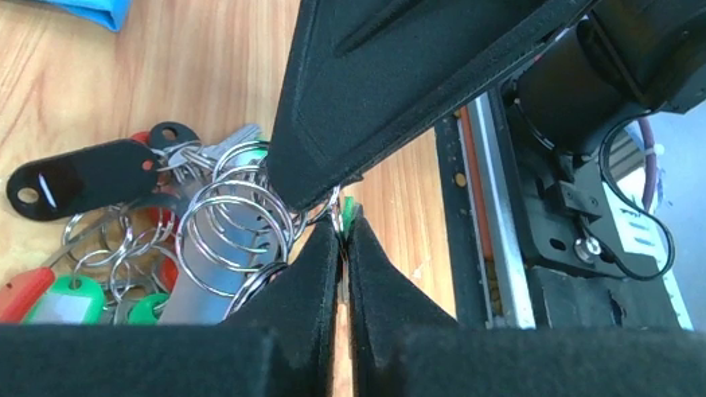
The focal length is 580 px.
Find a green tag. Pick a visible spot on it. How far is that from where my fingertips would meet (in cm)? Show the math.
Where the fingertips would meet: pixel (345, 223), depth ≈ 14.9 cm
Green tag: pixel (70, 306), depth ≈ 17.8 cm
Forward = object depth - fingertip depth = 17.8 - 14.9 = 2.9 cm
Right of the fingertips ≈ -8.5 cm
Down from the fingertips ≈ 2.9 cm
Total distance = √(forward² + right² + down²) = √(2.9² + (-8.5)² + 2.9²) = 9.4 cm
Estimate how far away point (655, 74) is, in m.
0.272
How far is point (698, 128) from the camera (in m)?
0.478
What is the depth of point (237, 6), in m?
0.300
